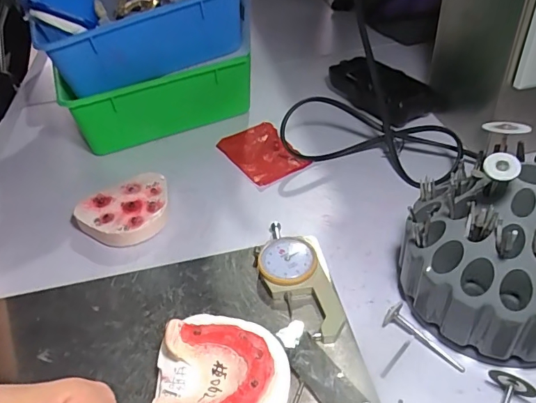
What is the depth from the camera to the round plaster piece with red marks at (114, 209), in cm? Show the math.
Edges: (76, 224), (167, 185)
Actual span parallel to the image plane: about 7.6 cm
Span in pixels = sqrt((167 - 76)^2 + (224 - 185)^2) = 99 px
Focal length: about 440 px
Depth = focal length * actual span / span in pixels = 440 * 7.6 / 99 = 33.8 cm
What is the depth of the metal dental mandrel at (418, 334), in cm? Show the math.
Edges: (383, 320), (464, 368)
Actual span parallel to the image plane: about 5.2 cm
Span in pixels = sqrt((464 - 383)^2 + (368 - 320)^2) = 94 px
Depth = focal length * actual span / span in pixels = 440 * 5.2 / 94 = 24.3 cm
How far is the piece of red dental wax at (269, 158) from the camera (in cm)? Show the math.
Edges: (216, 145), (311, 162)
Actual span parallel to the image plane: about 8.6 cm
Span in pixels = sqrt((311 - 216)^2 + (162 - 145)^2) = 97 px
Depth = focal length * actual span / span in pixels = 440 * 8.6 / 97 = 39.0 cm
